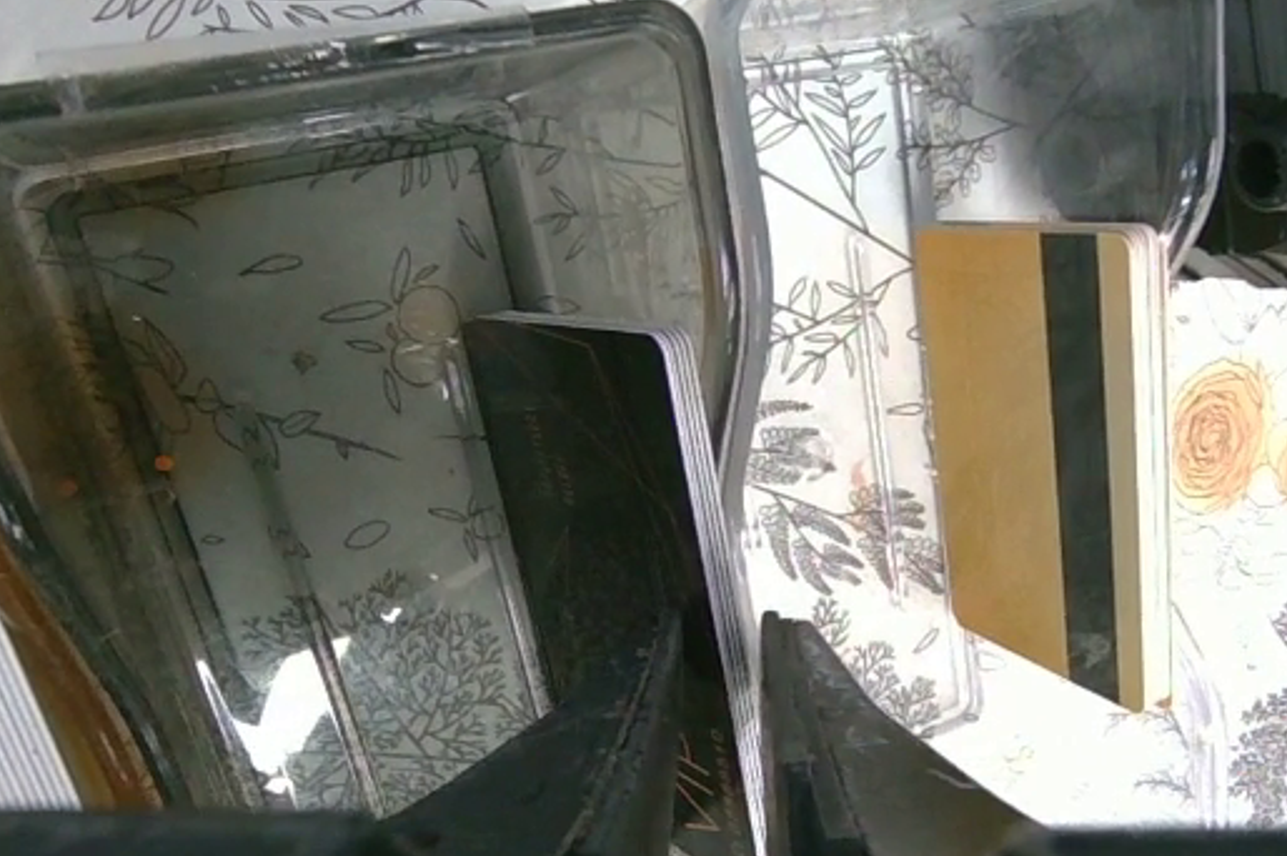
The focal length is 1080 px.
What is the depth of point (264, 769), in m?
0.18
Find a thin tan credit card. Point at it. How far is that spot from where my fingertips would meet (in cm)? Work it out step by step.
Where the fingertips would meet: at (725, 643), depth ~ 14.9 cm
Thin tan credit card: at (1042, 296), depth ~ 18.2 cm
Forward = object depth - fingertip depth = 18.2 - 14.9 = 3.3 cm
Right of the fingertips ~ 5.3 cm
Down from the fingertips ~ -5.4 cm
Straight-line distance = sqrt(forward**2 + right**2 + down**2) = sqrt(3.3**2 + 5.3**2 + (-5.4)**2) = 8.3 cm
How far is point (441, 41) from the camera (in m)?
0.10
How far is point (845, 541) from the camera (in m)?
0.22
